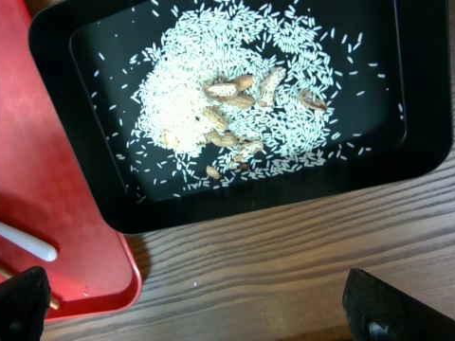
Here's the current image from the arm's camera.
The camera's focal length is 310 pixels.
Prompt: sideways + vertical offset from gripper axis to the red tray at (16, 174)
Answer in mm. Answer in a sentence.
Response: The alignment correction needed for the red tray at (16, 174) in the end effector's frame is 182 millimeters to the left and 61 millimeters down.

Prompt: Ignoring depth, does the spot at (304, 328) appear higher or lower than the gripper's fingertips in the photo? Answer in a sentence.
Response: The spot at (304, 328) is lower in the photo.

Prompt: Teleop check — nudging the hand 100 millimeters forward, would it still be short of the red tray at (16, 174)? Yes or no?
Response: yes

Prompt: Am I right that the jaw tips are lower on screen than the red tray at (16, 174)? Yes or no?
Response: Yes.

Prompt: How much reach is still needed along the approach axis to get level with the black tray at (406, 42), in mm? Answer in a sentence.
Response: To be level with the black tray at (406, 42), the gripper must still advance 164 millimeters.

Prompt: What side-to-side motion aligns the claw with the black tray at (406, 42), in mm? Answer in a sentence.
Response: Lining my fingers up with the black tray at (406, 42) takes a sideways move of 148 millimeters to the right.

